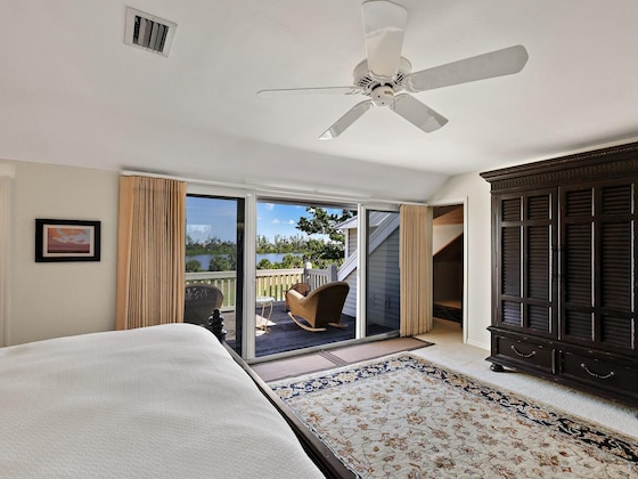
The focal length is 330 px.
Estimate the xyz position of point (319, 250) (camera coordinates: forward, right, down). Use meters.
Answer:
(7.82, 0.02, 0.26)

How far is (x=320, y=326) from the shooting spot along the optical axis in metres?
5.19

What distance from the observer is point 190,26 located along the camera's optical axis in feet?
4.98

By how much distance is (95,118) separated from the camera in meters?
2.53

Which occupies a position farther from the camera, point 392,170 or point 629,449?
point 392,170

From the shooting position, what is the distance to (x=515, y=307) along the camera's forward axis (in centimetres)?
339

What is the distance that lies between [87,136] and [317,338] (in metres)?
3.68

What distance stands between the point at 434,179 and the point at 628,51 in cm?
309

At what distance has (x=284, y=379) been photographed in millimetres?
3332

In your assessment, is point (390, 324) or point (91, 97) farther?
point (390, 324)

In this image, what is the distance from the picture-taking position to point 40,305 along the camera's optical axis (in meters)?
2.83

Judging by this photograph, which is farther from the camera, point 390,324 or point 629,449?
point 390,324

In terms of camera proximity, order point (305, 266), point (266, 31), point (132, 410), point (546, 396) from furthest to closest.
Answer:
point (305, 266), point (546, 396), point (266, 31), point (132, 410)

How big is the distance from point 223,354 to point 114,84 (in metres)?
1.77

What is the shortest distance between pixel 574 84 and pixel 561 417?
8.11 feet

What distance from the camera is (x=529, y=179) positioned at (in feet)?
10.7

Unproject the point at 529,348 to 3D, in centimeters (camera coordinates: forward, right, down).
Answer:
(327, 213, 110)

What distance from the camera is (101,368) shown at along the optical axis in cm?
151

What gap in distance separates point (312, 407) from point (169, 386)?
1.75 m

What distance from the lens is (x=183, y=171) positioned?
131 inches

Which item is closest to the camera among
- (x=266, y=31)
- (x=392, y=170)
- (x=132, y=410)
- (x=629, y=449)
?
(x=132, y=410)

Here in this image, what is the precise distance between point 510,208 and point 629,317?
1.36 meters

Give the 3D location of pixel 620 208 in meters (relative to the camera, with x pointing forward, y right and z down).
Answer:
(2.71, 2.54, -0.26)
